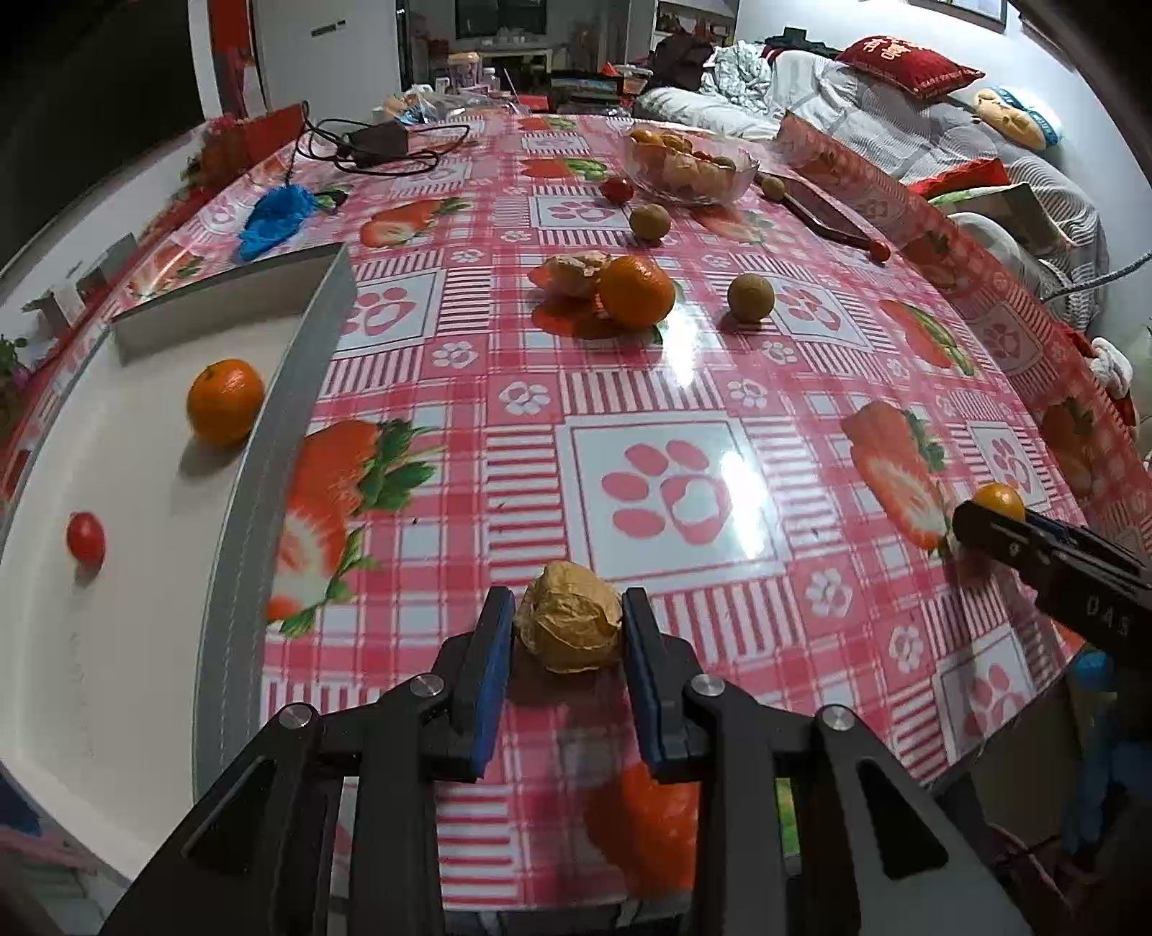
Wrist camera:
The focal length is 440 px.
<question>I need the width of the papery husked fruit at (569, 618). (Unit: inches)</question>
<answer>About 1.0 in across.</answer>
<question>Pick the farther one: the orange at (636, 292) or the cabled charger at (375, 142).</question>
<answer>the cabled charger</answer>
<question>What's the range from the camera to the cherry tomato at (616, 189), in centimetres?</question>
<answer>The depth is 27.3 cm.</answer>
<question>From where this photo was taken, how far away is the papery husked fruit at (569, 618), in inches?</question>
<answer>4.0 in, roughly.</answer>
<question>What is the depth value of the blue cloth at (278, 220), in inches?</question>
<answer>Roughly 10.4 in from the viewpoint.</answer>
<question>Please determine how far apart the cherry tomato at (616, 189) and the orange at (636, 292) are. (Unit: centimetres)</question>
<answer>17.0 cm</answer>
